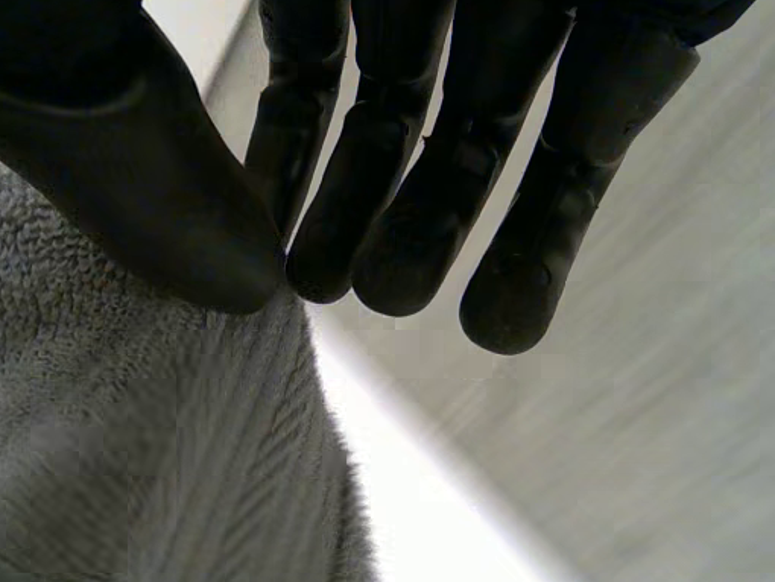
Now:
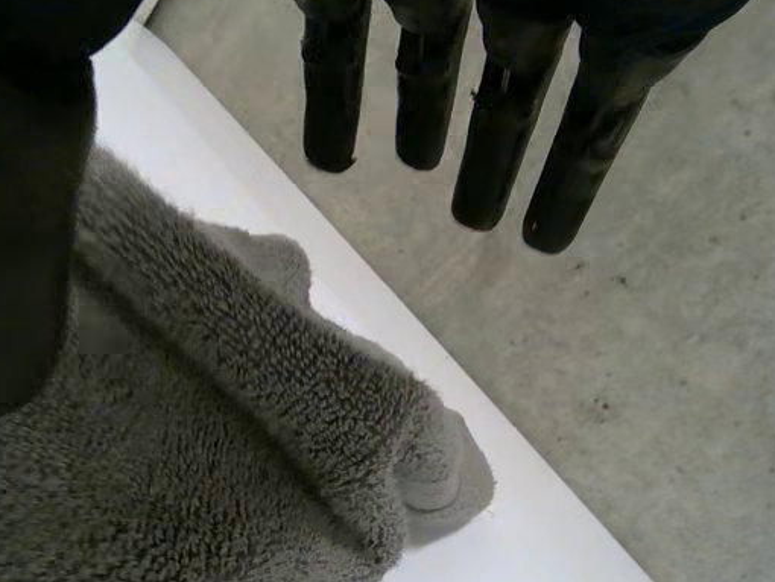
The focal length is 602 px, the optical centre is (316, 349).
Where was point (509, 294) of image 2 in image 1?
[531, 422]
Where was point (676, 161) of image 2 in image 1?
[686, 288]
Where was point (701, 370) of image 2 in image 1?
[739, 504]
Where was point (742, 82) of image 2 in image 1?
[743, 207]
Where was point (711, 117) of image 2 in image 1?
[716, 242]
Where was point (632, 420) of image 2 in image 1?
[672, 555]
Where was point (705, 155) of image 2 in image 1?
[715, 281]
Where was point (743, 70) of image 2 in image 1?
[743, 194]
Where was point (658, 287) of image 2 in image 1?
[683, 418]
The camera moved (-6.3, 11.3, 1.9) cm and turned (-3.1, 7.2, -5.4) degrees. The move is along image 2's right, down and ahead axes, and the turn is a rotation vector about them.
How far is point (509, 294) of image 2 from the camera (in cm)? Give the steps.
In image 1: (531, 422)
Lens distortion: small
Corrected for the turn = (531, 422) rotated by (3.1, -7.2, 5.4) degrees = (442, 403)
Parallax in y = 403 − 294 = 109 px
Pixels from centre = 403 − 349 = 54 px
Depth = (focal length × move down − pixels from centre × move ahead) ÷ parallax = (602 × 11.3 − 54 × 1.9) ÷ 109 = (6802.6 − 102.6) ÷ 109 = 6700 ÷ 109 = 61.5 cm
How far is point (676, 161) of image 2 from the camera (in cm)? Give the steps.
In image 1: (686, 288)
Lens distortion: small
Corrected for the turn = (686, 288) rotated by (3.1, -7.2, 5.4) degrees = (596, 290)
Parallax in y = 290 − 161 = 129 px
Pixels from centre = 290 − 349 = -59 px
Depth = (focal length × move down − pixels from centre × move ahead) ÷ parallax = (602 × 11.3 − (-59) × 1.9) ÷ 129 = (6802.6 − (-112.1)) ÷ 129 = 6914.7 ÷ 129 = 53.6 cm
